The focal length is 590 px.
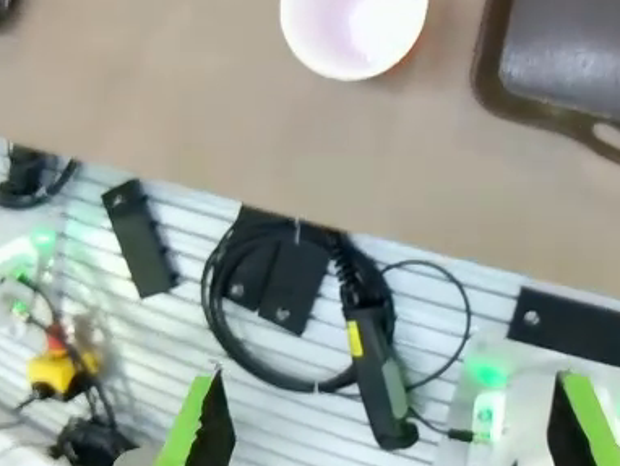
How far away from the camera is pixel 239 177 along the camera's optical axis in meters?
0.535

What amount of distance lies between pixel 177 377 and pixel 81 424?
7.11 inches

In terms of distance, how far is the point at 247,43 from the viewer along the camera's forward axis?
504mm

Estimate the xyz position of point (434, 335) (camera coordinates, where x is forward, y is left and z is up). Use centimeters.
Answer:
(66.2, -14.2, -11.9)

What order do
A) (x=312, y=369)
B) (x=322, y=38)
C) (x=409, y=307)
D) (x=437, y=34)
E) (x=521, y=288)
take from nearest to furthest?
(x=322, y=38)
(x=437, y=34)
(x=521, y=288)
(x=409, y=307)
(x=312, y=369)

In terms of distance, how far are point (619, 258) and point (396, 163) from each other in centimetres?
20.4

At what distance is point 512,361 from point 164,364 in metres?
0.465

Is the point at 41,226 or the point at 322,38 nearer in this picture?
the point at 322,38

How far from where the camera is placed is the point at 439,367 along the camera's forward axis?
667 mm

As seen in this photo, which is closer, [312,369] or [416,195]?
[416,195]

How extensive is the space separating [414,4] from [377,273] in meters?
0.319

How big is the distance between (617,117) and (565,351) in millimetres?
292

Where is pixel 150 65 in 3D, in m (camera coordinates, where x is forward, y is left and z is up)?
(0.541, 0.157, 0.159)

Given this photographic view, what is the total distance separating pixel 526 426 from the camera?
52.8cm

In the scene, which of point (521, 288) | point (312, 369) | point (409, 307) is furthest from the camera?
point (312, 369)

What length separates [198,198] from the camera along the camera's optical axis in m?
0.719

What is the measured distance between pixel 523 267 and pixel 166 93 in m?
0.362

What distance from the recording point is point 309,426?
2.439ft

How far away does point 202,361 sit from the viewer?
0.774m

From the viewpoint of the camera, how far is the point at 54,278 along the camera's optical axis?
82.3 cm

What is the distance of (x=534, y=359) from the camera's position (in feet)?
2.013

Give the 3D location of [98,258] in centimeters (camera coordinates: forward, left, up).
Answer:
(79.6, 29.9, -3.7)
